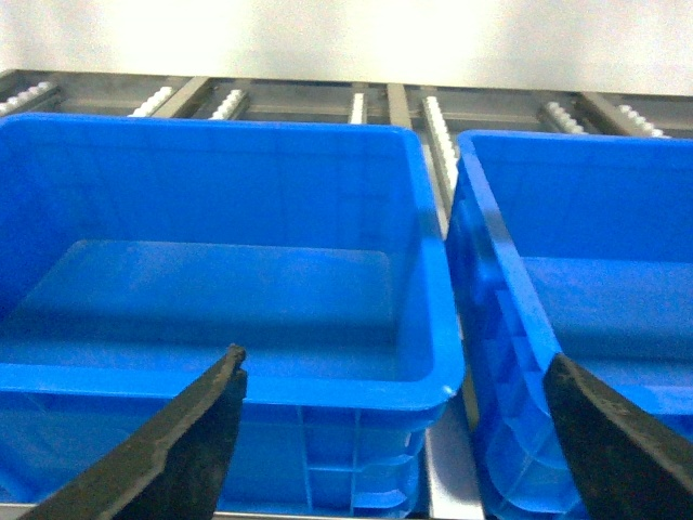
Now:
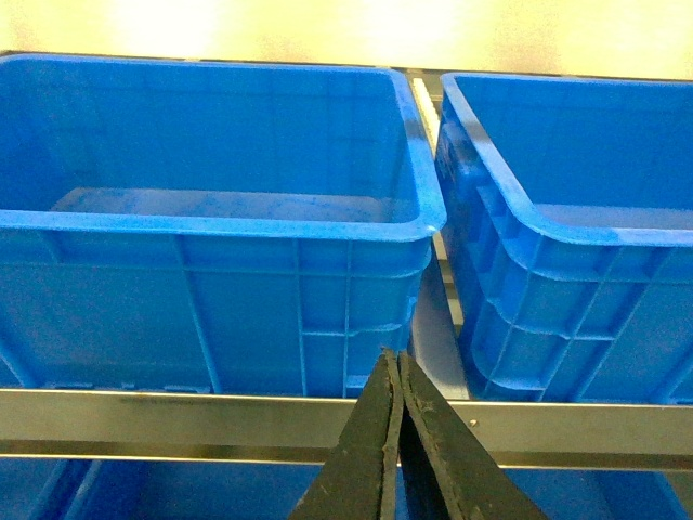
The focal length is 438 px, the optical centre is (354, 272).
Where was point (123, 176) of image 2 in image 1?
[127, 228]
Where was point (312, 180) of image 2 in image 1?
[320, 234]
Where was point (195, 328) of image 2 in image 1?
hidden
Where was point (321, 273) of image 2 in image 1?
[327, 426]
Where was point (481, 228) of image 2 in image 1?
[499, 334]
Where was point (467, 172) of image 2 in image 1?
[485, 275]
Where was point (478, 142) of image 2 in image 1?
[497, 243]
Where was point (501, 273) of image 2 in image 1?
[521, 399]
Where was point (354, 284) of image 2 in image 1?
[363, 432]
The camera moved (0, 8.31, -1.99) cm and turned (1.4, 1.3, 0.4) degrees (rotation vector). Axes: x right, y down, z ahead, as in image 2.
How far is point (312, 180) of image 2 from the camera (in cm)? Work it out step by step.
In image 1: (320, 234)
Lens distortion: small
With the camera's turn undone = (320, 234) rotated by (-1.4, -1.3, -0.4) degrees = (310, 245)
Shift in y = 245 - 180 = 65 px
Pixels from centre = 245 - 272 = -27 px
Depth = (focal length * move down - pixels from centre * move ahead) / shift = (438 * 8.31 - (-27) * (-1.99)) / 65 = (3639.78 - 53.73) / 65 = 3586.05 / 65 = 55.2 cm
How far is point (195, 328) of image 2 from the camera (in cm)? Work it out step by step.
In image 1: hidden, so can't triangulate
Depth: about 27.2 cm
